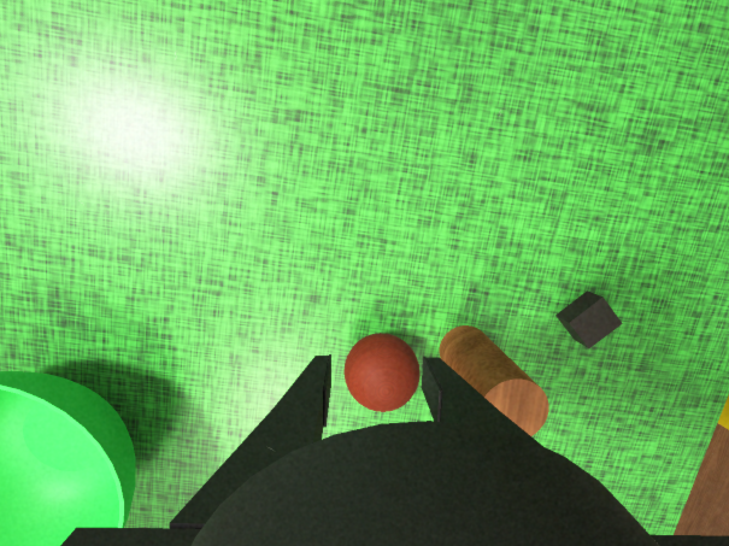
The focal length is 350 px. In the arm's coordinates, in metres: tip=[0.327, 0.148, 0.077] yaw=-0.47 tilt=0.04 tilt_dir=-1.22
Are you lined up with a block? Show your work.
Block: pixel (588, 318)
Going straight down, the gripper lands at: (359, 280)
Gap right in the picture ~ 0.179 m
Gap up in the picture ~ -0.024 m
Picture right, in the arm's axes = (cos(yaw), sin(yaw)) = (cos(-0.47), sin(-0.47)) = (0.892, -0.453)
Picture up, in the arm's axes = (-sin(yaw), cos(yaw)) = (0.453, 0.892)
Move = gap right * picture right + gap up * picture up = 0.179 * (0.892, -0.453) + (-0.024) * (0.453, 0.892) = (0.149, -0.102) m
Goal = tip + move = (0.327, 0.148) + (0.149, -0.102) = (0.476, 0.046) m
Length of the move = sqrt(0.149**2 + (-0.102)**2) = 0.181 m
Lined up (within 0.02 m)? 0.181 >= 0.02, so no
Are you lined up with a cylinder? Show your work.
Cylinder: pixel (495, 376)
Going straight down, the gripper lands at: (359, 280)
Gap right in the picture ~ 0.080 m
Gap up in the picture ~ -0.040 m
Picture right, in the arm's axes = (cos(yaw), sin(yaw)) = (cos(-0.47), sin(-0.47)) = (0.892, -0.453)
Picture up, in the arm's axes = (-sin(yaw), cos(yaw)) = (0.453, 0.892)
Move = gap right * picture right + gap up * picture up = 0.080 * (0.892, -0.453) + (-0.040) * (0.453, 0.892) = (0.053, -0.072) m
Goal = tip + move = (0.327, 0.148) + (0.053, -0.072) = (0.380, 0.076) m
Length of the move = sqrt(0.053**2 + (-0.072)**2) = 0.089 m
Lined up (within 0.02 m)? 0.089 >= 0.02, so no
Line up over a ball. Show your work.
Ball: pixel (382, 373)
Going straight down, the gripper lands at: (359, 280)
Gap right in the picture ~ 0.015 m
Gap up in the picture ~ -0.051 m
Picture right, in the arm's axes = (cos(yaw), sin(yaw)) = (cos(-0.47), sin(-0.47)) = (0.892, -0.453)
Picture up, in the arm's axes = (-sin(yaw), cos(yaw)) = (0.453, 0.892)
Move = gap right * picture right + gap up * picture up = 0.015 * (0.892, -0.453) + (-0.051) * (0.453, 0.892) = (-0.010, -0.052) m
Goal = tip + move = (0.327, 0.148) + (-0.010, -0.052) = (0.317, 0.096) m
Length of the move = sqrt((-0.010)**2 + (-0.052)**2) = 0.053 m
Lined up before moving (within 0.02 m)? 0.053 >= 0.02, so no
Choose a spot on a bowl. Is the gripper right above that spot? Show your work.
Bowl: pixel (42, 463)
Going straight down, the gripper lands at: (359, 280)
Gap right in the picture ~ -0.266 m
Gap up in the picture ~ -0.162 m
Picture right, in the arm's axes = (cos(yaw), sin(yaw)) = (cos(-0.47), sin(-0.47)) = (0.892, -0.453)
Picture up, in the arm's axes = (-sin(yaw), cos(yaw)) = (0.453, 0.892)
Move = gap right * picture right + gap up * picture up = -0.266 * (0.892, -0.453) + (-0.162) * (0.453, 0.892) = (-0.311, -0.024) m
Goal = tip + move = (0.327, 0.148) + (-0.311, -0.024) = (0.016, 0.124) m
Length of the move = sqrt((-0.311)**2 + (-0.024)**2) = 0.312 m
Lined up (within 0.02 m)? 0.312 >= 0.02, so no
